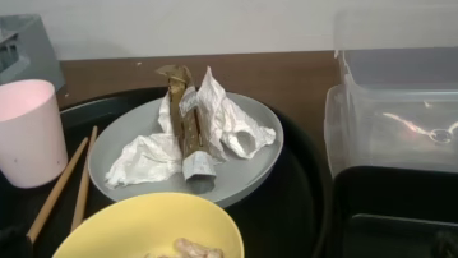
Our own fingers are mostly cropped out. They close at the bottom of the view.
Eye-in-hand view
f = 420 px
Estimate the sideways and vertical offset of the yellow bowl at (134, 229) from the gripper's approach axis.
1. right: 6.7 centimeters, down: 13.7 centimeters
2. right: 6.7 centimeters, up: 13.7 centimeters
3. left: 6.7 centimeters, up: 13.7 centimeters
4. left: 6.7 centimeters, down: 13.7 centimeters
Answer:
4.
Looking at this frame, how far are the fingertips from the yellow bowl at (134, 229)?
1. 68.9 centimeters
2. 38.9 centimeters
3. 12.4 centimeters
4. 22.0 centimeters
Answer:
4.
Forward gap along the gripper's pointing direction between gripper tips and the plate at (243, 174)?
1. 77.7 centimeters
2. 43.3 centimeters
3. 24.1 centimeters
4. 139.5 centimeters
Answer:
3.
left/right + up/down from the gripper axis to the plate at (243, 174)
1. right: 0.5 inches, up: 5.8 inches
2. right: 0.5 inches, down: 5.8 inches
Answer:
2.
